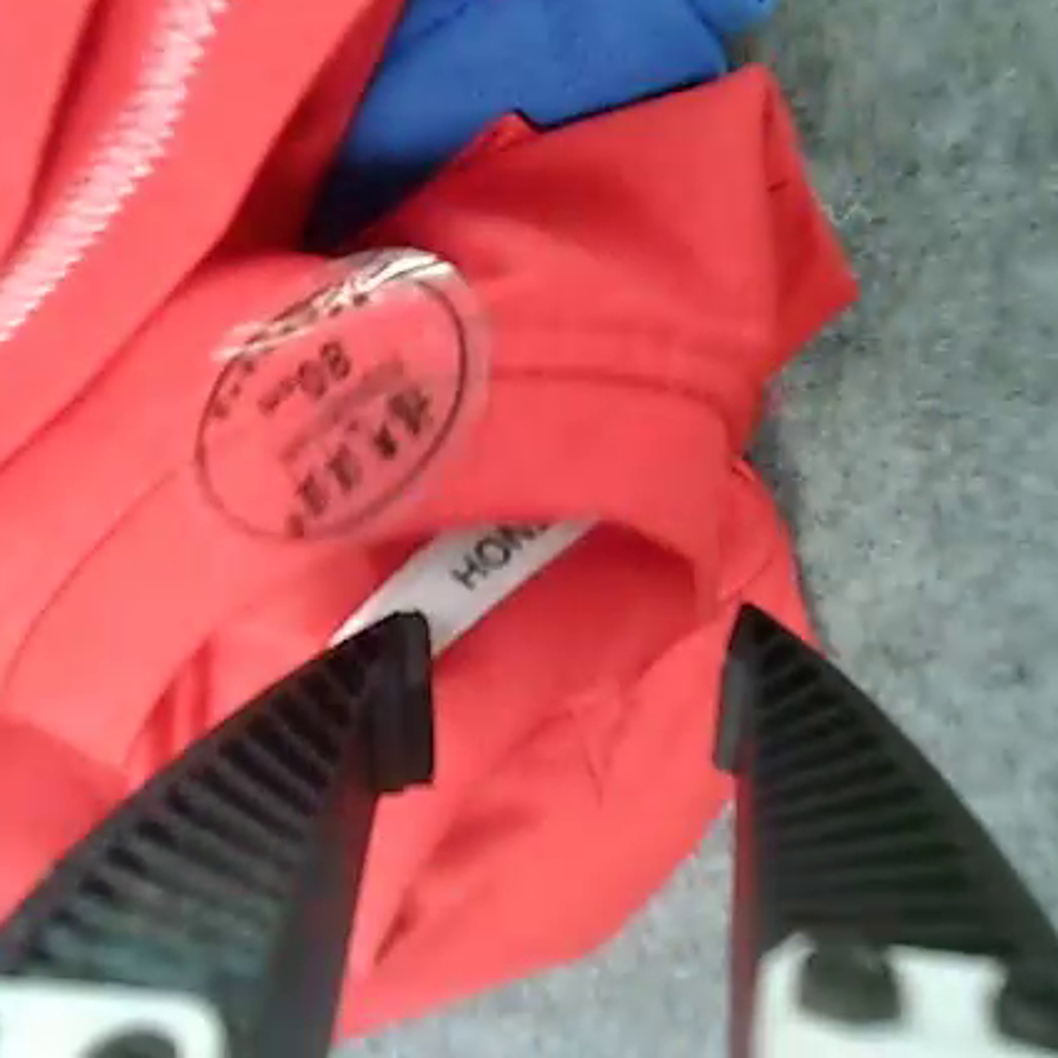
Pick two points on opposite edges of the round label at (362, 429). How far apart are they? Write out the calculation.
Real span ~ 2.9 cm
Edges: (286, 310), (405, 497)
Apparent span = sqrt((405 - 286)**2 + (497 - 310)**2) = 222 px
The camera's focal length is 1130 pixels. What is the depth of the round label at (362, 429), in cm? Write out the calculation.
Distance = focal length * real span / apparent span = 1130 * 2.9 / 222 = 14.8 cm
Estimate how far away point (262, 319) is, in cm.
14.2
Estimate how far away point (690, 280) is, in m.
0.14
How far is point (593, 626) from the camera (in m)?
0.15
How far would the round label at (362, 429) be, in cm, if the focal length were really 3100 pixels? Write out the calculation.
Distance = focal length * real span / apparent span = 3100 * 2.9 / 222 = 40.5 cm
